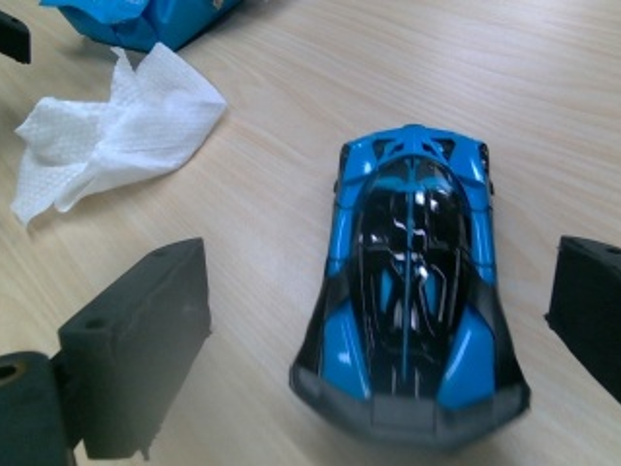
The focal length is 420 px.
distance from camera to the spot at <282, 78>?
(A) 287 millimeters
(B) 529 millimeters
A
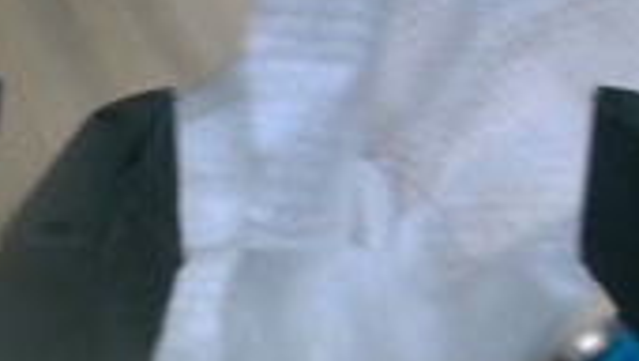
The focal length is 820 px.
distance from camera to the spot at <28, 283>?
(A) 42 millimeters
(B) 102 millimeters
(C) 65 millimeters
C
